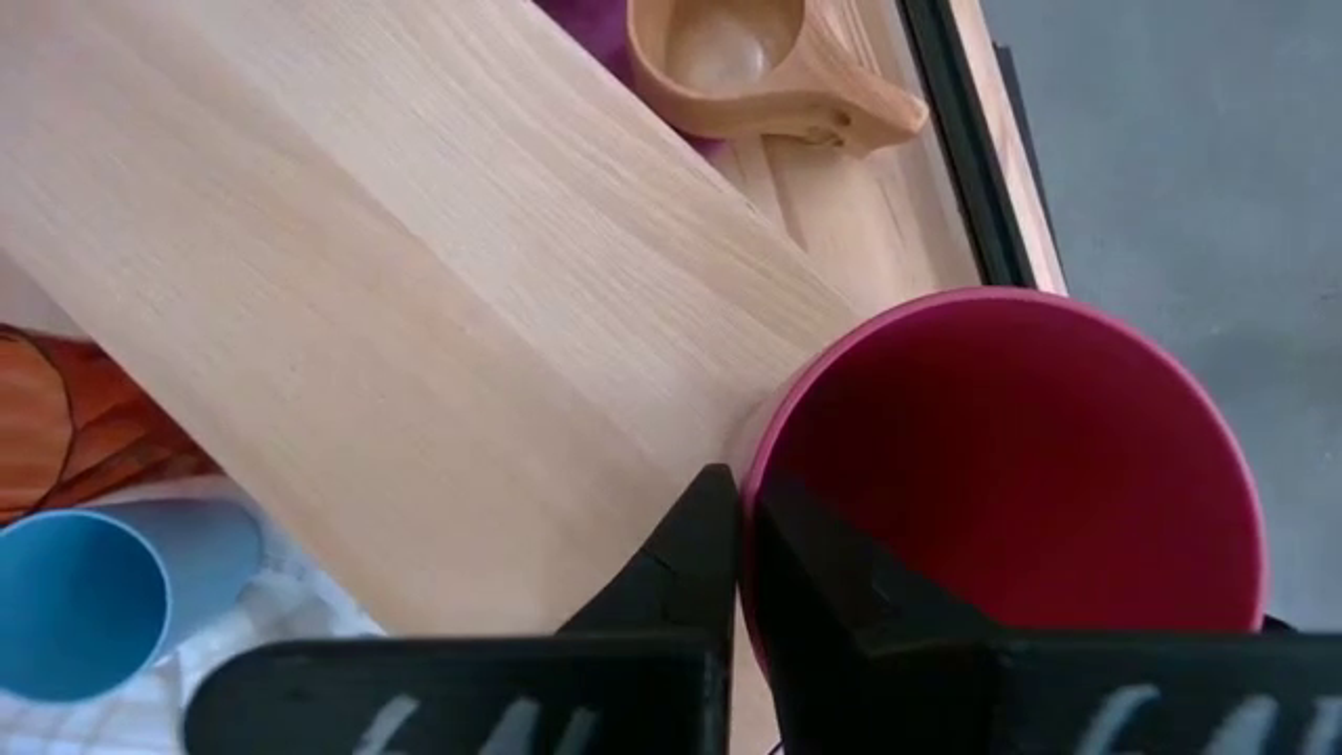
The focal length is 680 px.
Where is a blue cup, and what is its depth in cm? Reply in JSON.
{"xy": [122, 573], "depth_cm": 33.3}
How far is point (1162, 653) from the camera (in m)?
0.04
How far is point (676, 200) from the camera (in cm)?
23.7
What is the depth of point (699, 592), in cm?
6.6
